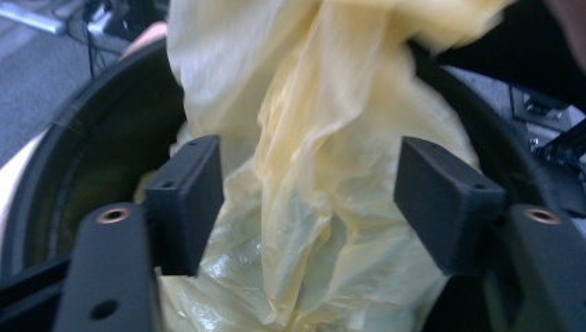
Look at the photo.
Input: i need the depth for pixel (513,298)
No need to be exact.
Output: around 7cm
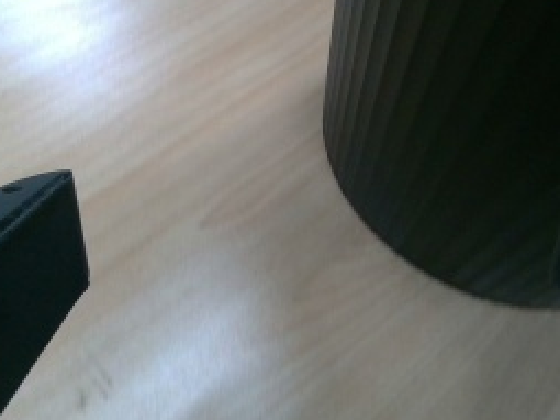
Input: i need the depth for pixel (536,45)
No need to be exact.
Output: around 12cm
